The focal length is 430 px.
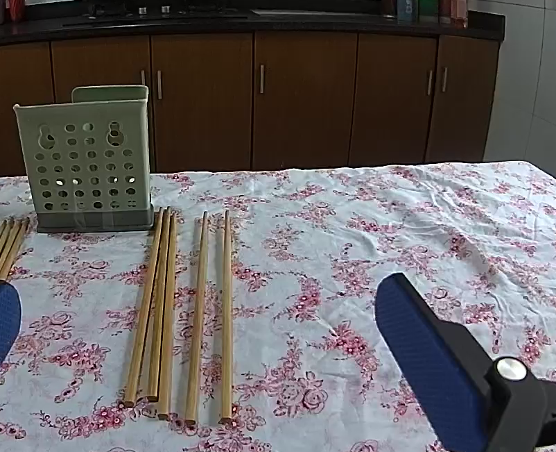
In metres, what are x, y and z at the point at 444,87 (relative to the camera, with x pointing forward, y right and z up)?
(1.659, 0.725, 0.549)

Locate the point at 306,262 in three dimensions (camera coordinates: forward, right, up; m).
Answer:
(0.404, 0.027, -0.034)

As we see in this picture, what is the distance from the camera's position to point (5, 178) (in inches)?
19.41

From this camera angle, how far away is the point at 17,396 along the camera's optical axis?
0.746 ft

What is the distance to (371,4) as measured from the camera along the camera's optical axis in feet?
6.357

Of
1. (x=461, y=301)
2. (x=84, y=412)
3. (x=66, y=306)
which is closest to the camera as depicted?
(x=84, y=412)

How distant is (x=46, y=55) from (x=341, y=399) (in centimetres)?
148.3

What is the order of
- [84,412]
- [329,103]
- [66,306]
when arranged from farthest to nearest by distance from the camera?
[329,103]
[66,306]
[84,412]

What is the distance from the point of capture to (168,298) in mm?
333

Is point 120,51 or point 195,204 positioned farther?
point 120,51

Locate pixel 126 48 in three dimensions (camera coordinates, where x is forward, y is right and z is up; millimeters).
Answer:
(1319, -514, 609)

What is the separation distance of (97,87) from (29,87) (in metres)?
1.204

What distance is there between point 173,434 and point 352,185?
15.99 inches

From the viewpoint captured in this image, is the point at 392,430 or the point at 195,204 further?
the point at 195,204

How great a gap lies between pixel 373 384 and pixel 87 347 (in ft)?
0.662

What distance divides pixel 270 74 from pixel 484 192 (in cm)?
109.9

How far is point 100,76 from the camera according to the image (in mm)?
1344

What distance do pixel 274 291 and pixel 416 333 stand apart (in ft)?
0.875

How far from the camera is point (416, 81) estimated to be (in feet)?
5.315

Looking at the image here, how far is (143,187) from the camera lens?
40.6cm

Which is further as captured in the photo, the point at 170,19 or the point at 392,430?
the point at 170,19

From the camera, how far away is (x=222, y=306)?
1.101 feet

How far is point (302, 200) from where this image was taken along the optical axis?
0.514 m
